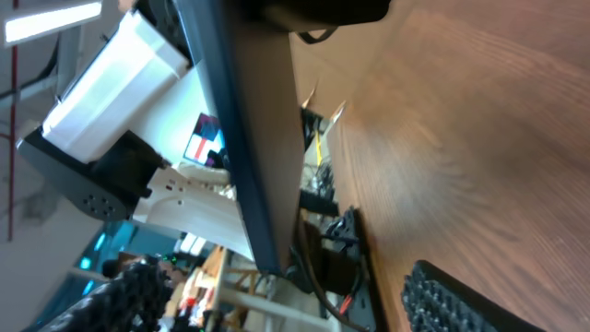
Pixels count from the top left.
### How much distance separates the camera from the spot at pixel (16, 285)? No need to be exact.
roughly 128 inches

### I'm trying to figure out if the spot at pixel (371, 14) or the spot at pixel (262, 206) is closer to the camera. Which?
the spot at pixel (262, 206)

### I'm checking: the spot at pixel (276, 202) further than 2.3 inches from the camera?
yes

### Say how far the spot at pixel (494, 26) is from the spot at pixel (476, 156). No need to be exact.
roughly 9 inches

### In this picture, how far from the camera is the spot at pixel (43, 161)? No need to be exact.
roughly 12 inches

